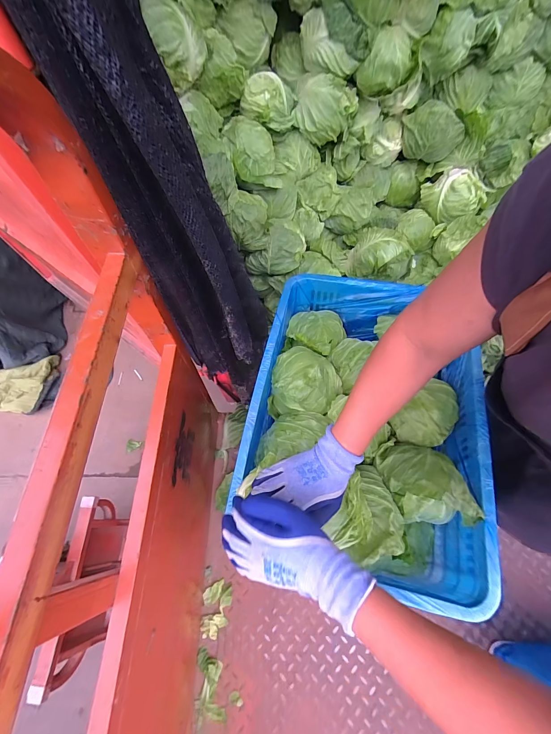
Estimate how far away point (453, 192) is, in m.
0.92
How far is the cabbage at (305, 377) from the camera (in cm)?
69.7
